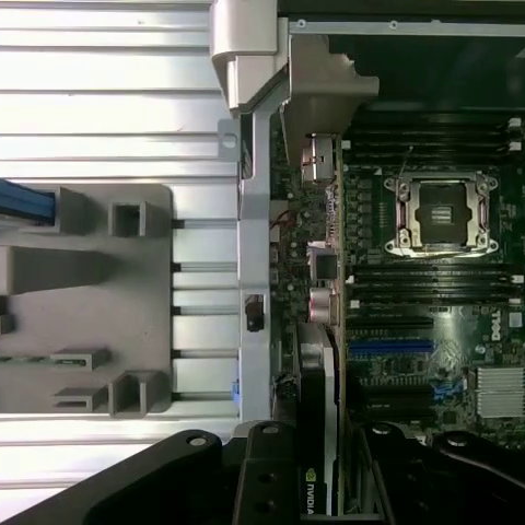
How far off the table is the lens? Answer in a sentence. The lens's height over the table is 0.396m.
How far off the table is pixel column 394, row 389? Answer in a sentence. Pixel column 394, row 389 is 0.015m above the table.
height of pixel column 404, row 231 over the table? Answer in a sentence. Pixel column 404, row 231 is 0.018m above the table.
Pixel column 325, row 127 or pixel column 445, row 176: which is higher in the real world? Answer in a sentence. Of pixel column 325, row 127 and pixel column 445, row 176, pixel column 325, row 127 is higher.
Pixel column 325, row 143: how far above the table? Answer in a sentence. Pixel column 325, row 143 is 0.250m above the table.
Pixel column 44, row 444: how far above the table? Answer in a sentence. Pixel column 44, row 444 is 0.000m above the table.
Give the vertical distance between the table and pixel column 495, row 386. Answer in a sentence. Pixel column 495, row 386 is 0.019m above the table.
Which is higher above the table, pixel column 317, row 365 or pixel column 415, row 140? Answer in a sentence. Of pixel column 317, row 365 and pixel column 415, row 140, pixel column 317, row 365 is higher.
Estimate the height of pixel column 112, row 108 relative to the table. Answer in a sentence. Measured up from the table, pixel column 112, row 108 is at 0.000m.
